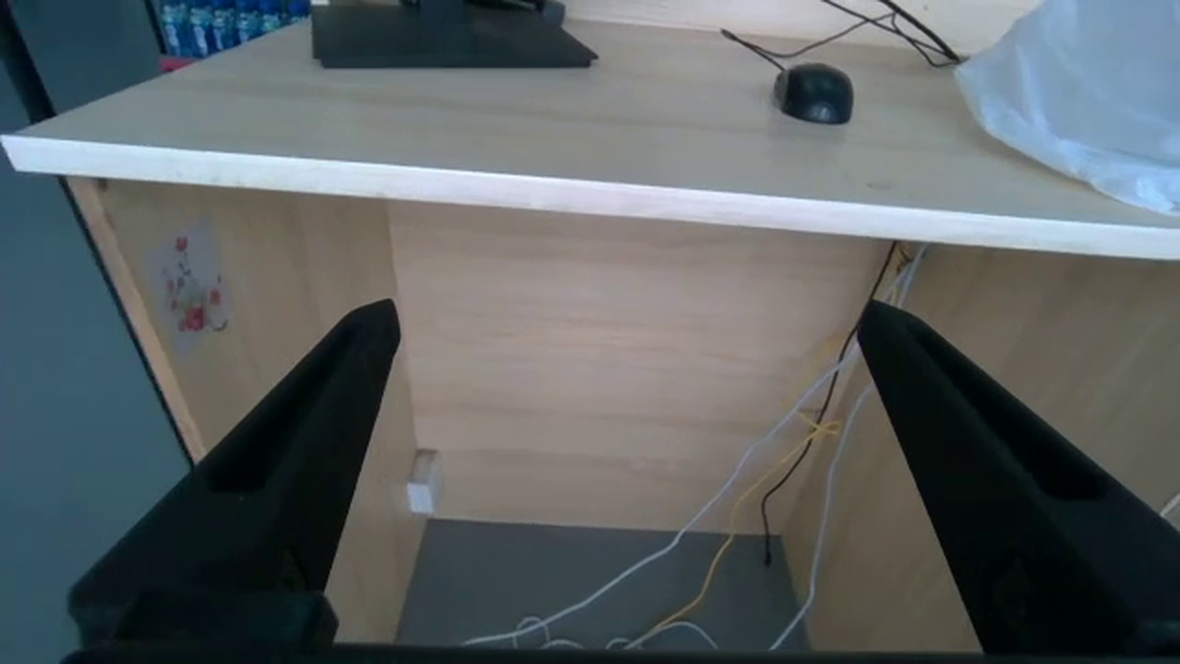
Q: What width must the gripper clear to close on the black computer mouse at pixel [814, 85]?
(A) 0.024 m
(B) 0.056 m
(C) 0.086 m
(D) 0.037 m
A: B
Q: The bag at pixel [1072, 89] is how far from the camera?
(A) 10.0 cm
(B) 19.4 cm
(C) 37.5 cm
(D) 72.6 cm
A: C
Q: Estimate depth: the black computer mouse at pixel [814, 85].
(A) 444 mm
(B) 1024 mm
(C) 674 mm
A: A
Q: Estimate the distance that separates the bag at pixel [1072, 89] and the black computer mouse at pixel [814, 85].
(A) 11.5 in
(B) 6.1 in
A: B
